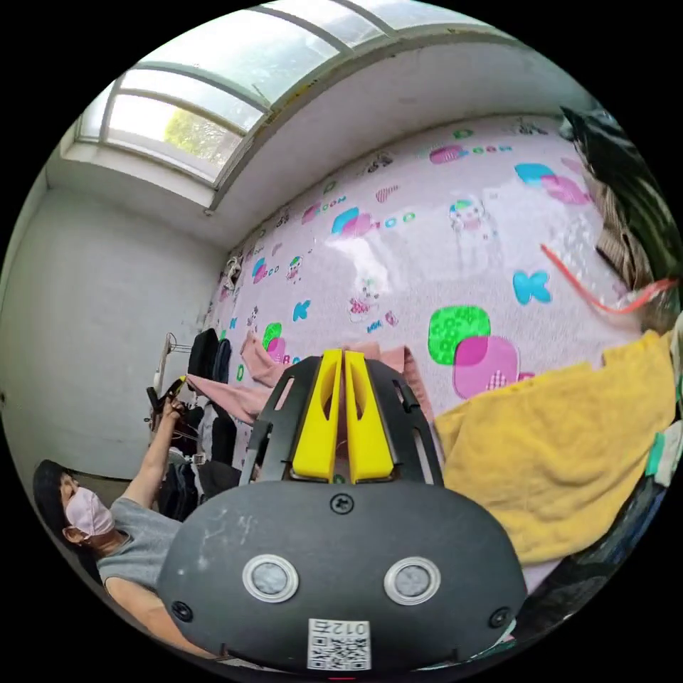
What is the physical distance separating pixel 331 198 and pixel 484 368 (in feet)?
4.986

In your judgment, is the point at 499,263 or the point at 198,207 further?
the point at 198,207

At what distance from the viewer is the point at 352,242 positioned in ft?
3.381

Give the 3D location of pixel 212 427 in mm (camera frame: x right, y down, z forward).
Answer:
(-1156, 679, 1465)

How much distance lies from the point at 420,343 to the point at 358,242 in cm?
66.6

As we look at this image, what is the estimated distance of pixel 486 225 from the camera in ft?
1.921

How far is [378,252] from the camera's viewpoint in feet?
2.953

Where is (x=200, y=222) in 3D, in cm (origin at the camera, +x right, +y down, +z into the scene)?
(-201.0, -177.3, 204.0)

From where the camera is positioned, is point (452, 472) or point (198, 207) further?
point (198, 207)

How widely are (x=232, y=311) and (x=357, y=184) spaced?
5.724ft

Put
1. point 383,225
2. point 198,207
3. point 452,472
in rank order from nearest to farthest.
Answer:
1. point 452,472
2. point 383,225
3. point 198,207

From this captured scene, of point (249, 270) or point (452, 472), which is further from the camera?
point (249, 270)

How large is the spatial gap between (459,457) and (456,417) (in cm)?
12.9

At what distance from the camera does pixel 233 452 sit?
1372 mm

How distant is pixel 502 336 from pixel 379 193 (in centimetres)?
104.4

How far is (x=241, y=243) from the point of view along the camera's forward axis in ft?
8.303

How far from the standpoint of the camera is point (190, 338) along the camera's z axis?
2.564 meters

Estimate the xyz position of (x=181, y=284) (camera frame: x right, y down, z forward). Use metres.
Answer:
(-2.451, -0.987, 2.355)

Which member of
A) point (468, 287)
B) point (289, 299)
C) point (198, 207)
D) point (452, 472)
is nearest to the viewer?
point (452, 472)

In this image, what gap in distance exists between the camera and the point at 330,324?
99.6 centimetres

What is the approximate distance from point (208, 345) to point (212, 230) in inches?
77.76

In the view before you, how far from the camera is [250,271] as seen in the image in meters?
1.946

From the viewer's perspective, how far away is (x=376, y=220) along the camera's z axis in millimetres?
954
